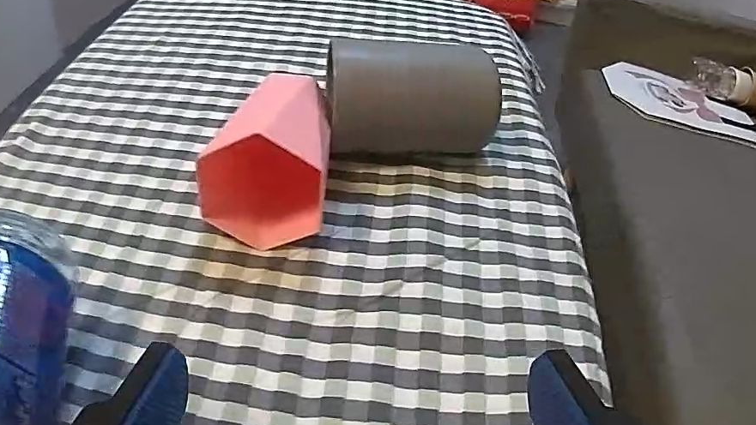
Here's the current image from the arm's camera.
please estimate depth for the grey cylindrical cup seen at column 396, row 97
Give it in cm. 30
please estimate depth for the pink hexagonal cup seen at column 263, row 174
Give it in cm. 25
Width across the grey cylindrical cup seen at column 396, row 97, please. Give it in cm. 7
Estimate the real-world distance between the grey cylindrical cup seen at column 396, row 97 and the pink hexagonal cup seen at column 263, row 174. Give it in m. 0.09
